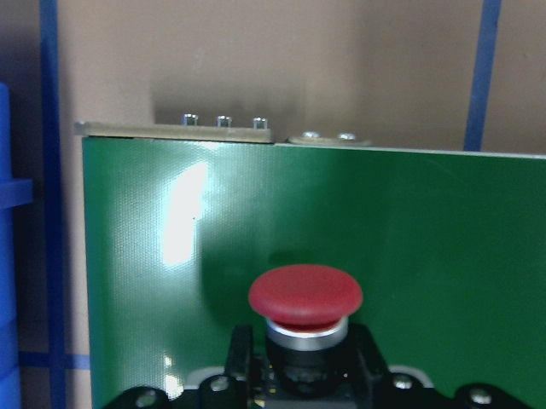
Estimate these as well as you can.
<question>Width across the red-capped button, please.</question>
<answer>The real width of the red-capped button is roughly 4.1 centimetres.</answer>
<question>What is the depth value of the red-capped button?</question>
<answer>The scene depth at the red-capped button is 13.7 centimetres.</answer>
